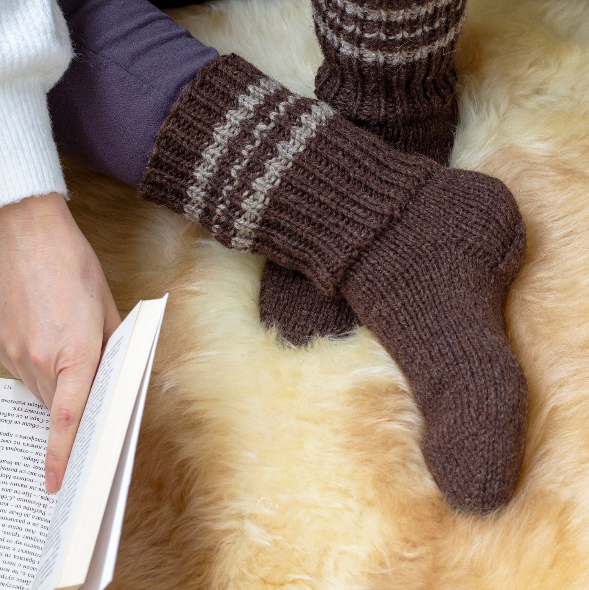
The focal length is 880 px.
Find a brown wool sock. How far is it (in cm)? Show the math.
Pixel: (367, 249)
Opposite edges: (197, 76), (526, 416)
Size in pixels = √((526 - 197)² + (416 - 76)²) = 473 px
Physical size ≈ 38.0 cm
Distance from the camera = focal length · physical size / size in pixels = 880 · 38.0 / 473 = 70.7 cm
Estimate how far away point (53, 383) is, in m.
0.66
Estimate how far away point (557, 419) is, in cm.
64.9
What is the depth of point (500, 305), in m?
0.71
